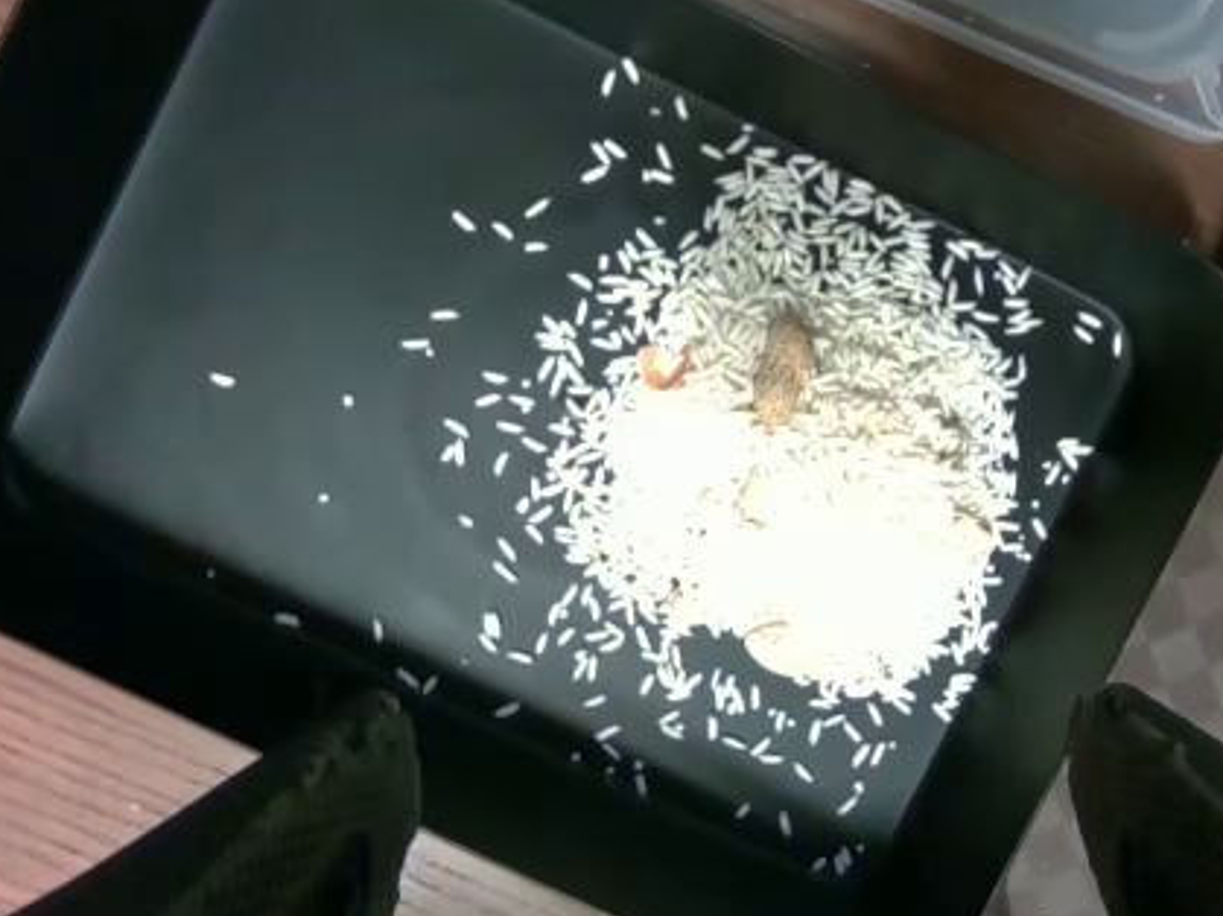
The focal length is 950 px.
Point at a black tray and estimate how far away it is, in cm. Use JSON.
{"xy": [103, 593], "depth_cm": 22.9}
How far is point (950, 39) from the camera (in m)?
0.239
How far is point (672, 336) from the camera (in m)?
0.237
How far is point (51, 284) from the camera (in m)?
0.229
